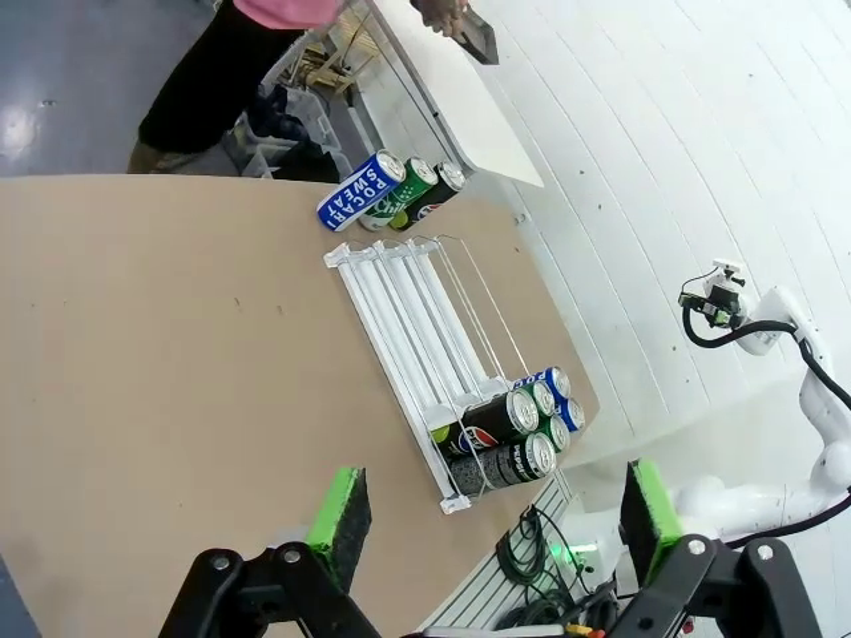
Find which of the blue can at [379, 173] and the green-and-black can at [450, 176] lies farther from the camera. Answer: The green-and-black can, it's more distant.
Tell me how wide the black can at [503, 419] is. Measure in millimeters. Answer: I'd estimate 54 mm.
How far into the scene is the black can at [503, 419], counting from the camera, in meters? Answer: Maybe 0.546 m.
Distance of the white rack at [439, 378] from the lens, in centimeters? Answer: That's 69.9 cm.
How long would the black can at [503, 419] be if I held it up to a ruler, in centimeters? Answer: It measures roughly 13.7 cm.
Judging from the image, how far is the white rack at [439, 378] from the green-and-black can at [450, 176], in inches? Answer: Roughly 12.0 in in a straight line.
